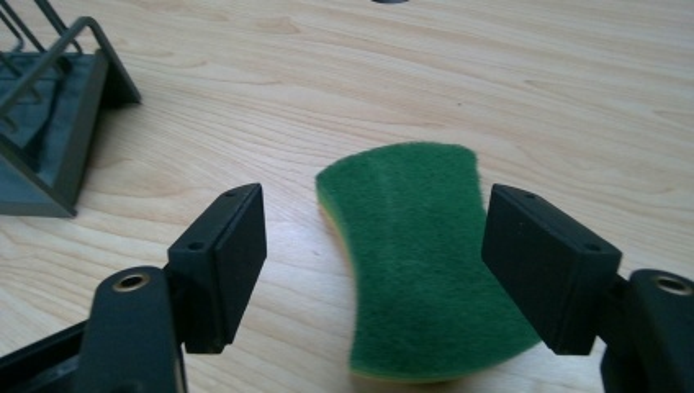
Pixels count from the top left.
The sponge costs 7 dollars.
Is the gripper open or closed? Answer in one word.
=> Open
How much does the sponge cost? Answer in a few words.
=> 7 dollars
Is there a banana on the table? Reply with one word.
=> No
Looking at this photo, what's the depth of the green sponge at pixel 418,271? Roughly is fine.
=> 135 millimeters
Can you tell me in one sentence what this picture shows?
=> A black two-fingered gripper is positioned over a green and yellow sponge on a light wood-grain surface, with part of a dark metal rack at the upper left.
